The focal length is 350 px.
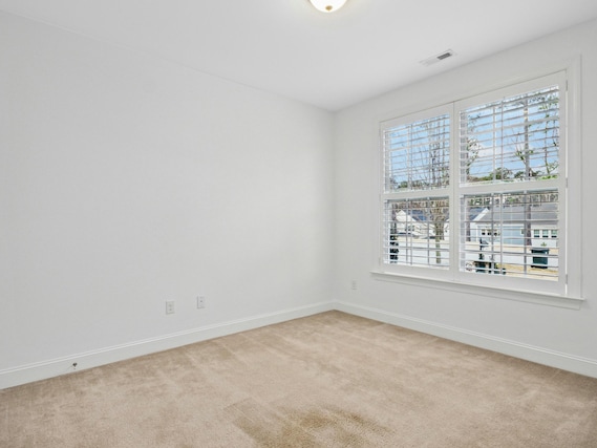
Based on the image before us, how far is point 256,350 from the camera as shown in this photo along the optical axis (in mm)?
3190

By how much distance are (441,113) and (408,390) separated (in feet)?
8.77

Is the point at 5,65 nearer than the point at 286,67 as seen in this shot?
Yes

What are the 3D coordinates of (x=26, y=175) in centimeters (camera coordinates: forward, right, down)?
(254, -200, -36)

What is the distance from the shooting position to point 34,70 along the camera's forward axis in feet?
8.46

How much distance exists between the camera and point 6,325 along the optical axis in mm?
2460

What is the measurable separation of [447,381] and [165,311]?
8.02 feet

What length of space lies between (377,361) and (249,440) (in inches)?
56.1

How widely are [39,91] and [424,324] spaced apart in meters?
4.05

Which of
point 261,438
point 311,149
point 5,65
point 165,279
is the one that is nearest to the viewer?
point 261,438

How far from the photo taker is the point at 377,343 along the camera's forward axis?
339 cm

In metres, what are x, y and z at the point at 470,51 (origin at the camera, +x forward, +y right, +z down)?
(3.16, 1.55, -1.55)

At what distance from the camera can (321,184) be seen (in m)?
4.65

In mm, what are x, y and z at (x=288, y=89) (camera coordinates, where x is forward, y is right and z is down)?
(4010, -122, -1545)

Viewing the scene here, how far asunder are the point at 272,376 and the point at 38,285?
1883 millimetres

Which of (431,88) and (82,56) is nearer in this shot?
(82,56)

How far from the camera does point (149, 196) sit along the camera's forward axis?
314 centimetres

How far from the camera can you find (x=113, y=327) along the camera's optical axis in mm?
2926

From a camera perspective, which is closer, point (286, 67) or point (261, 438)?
point (261, 438)

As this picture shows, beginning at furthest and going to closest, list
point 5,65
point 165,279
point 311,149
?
point 311,149, point 165,279, point 5,65

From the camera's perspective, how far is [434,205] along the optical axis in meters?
3.70

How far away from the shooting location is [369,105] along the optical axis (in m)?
4.32

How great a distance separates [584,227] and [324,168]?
9.24 feet
